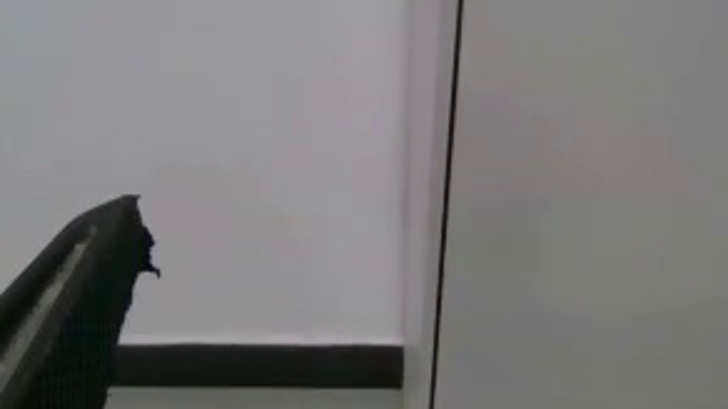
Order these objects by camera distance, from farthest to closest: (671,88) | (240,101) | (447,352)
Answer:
(240,101), (447,352), (671,88)

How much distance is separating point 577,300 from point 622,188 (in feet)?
0.269

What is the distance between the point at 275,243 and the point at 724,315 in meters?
0.401

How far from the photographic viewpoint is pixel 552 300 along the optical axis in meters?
0.469

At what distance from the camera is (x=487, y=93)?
0.383 metres

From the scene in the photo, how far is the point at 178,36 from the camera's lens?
0.629m

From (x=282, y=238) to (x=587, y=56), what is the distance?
1.375ft

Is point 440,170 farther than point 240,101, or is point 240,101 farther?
point 240,101

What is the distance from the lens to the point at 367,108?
66.0 centimetres

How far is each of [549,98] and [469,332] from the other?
0.163 m

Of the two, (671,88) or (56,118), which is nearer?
(671,88)

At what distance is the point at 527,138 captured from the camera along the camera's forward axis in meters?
0.398

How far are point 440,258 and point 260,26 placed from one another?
266mm

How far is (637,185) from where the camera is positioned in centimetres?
42.0

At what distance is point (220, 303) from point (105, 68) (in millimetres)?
255

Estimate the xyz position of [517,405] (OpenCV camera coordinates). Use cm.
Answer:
(10.2, 13.5, 53.1)

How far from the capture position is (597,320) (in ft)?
1.576

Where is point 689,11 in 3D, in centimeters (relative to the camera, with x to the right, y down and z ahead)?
(14.6, -8.6, 36.2)

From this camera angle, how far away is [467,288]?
1.510 feet

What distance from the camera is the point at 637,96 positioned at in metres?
0.387

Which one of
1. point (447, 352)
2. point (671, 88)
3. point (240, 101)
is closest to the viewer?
point (671, 88)

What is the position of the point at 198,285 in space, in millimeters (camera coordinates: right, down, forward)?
(-158, 79, 774)

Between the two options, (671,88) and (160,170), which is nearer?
(671,88)
